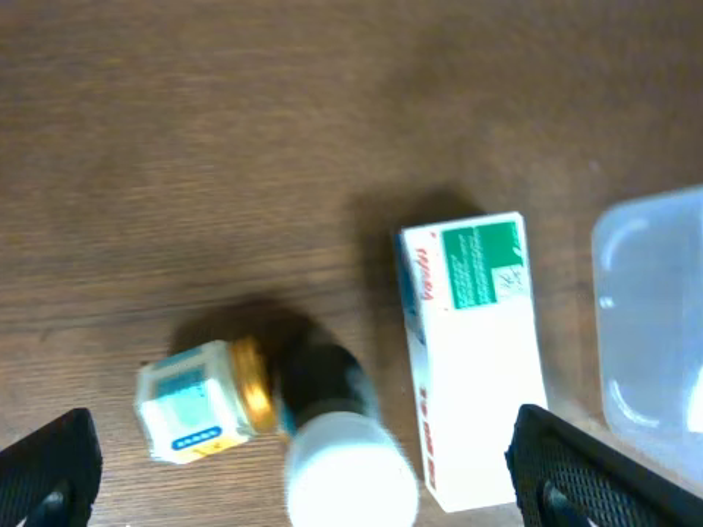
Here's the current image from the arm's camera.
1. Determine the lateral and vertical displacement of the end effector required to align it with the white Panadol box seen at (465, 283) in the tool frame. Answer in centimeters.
The alignment correction needed for the white Panadol box seen at (465, 283) in the end effector's frame is 6.5 cm right and 2.1 cm down.
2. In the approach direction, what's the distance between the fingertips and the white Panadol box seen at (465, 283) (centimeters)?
The white Panadol box seen at (465, 283) is 10.1 cm ahead.
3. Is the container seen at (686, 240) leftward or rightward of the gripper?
For the container seen at (686, 240), it's right.
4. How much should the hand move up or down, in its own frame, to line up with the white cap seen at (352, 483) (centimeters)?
The up/down move of the end effector in its own frame that lines it up with the white cap seen at (352, 483) is 2.1 cm down.
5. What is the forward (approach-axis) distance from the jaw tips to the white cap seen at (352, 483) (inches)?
Approximately 0.2 in.
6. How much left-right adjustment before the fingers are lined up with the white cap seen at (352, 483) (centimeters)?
Something like 1.1 cm right.
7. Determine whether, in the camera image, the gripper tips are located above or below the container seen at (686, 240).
In the camera image, the gripper tips are below the container seen at (686, 240).
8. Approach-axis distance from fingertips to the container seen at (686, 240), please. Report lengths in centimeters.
I'd say 8.9 cm.
